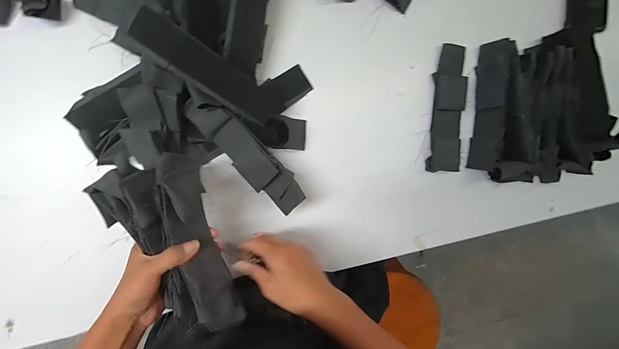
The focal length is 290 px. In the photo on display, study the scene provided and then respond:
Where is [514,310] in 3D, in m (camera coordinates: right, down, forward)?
(0.987, 0.653, 1.383)

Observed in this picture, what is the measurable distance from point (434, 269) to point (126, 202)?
54.71 inches

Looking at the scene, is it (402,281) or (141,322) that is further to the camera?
(402,281)

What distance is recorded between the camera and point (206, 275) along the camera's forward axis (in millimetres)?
317

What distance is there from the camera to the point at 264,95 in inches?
16.64

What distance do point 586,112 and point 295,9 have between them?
47.8 cm

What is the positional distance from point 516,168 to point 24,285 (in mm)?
754

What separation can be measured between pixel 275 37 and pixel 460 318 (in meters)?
1.547

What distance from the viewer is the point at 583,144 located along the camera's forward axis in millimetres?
454

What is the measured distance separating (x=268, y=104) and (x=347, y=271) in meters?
0.297

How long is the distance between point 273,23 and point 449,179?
38.0cm

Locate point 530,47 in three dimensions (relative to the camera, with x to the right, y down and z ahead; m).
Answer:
(0.377, -0.216, 0.489)

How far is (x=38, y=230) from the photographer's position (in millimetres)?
423

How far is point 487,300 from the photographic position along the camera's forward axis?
1.375 meters

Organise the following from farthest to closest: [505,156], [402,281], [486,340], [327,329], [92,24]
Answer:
[486,340] → [402,281] → [505,156] → [92,24] → [327,329]

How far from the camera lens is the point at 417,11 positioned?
0.461m

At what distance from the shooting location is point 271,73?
1.399ft

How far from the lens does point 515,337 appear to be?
1.389 meters

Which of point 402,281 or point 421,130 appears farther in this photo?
point 402,281

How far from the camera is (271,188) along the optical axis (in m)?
0.386

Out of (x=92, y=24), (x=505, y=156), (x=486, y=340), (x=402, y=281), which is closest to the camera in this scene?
(x=92, y=24)

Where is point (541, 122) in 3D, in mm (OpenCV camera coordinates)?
(367, -81, 454)
